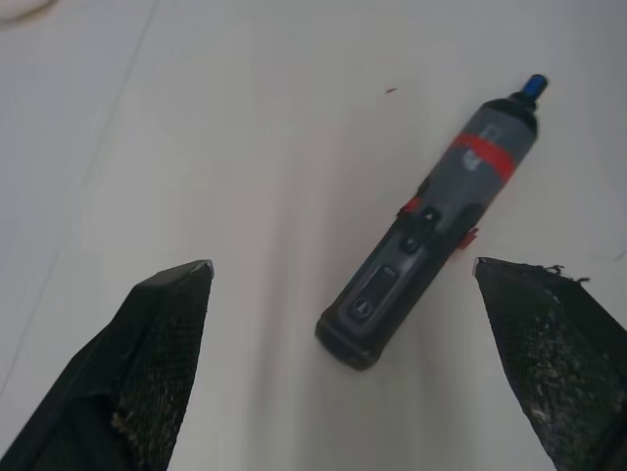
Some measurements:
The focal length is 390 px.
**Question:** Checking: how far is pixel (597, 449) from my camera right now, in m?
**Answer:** Roughly 0.060m from the viewpoint.

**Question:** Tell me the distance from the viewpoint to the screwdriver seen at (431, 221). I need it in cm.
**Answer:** Somewhere near 17.4cm.

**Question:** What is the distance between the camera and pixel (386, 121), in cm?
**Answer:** Looks like 23.3cm.

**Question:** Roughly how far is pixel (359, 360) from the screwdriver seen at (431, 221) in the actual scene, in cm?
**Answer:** Roughly 6.9cm in a straight line.

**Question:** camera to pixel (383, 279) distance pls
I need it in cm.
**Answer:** Depth: 16.9cm.

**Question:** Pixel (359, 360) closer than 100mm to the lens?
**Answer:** No

